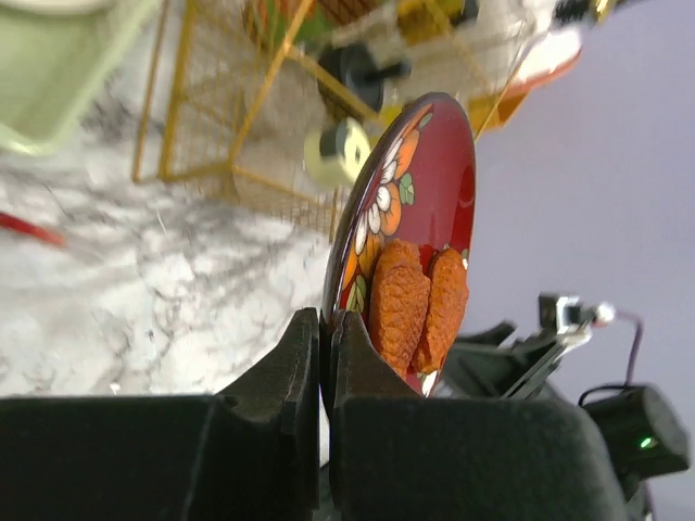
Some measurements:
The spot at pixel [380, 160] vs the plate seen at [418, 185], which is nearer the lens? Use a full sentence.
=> Weighing the spot at pixel [380, 160] against the plate seen at [418, 185] for camera distance, the nearer is the spot at pixel [380, 160].
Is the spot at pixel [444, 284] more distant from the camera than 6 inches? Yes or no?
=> yes
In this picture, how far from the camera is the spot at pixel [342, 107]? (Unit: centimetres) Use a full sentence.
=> Relative to the camera, the spot at pixel [342, 107] sits at a depth of 32.9 centimetres.
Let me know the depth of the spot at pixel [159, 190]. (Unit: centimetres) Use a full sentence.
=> Measured from the camera, the spot at pixel [159, 190] is 35.3 centimetres away.
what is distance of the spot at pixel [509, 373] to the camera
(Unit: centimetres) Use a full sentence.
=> Along the camera's viewing axis, the spot at pixel [509, 373] is 40.6 centimetres out.
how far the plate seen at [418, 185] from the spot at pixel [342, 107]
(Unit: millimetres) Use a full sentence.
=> Taking depth into account, the plate seen at [418, 185] and the spot at pixel [342, 107] are 169 millimetres apart.
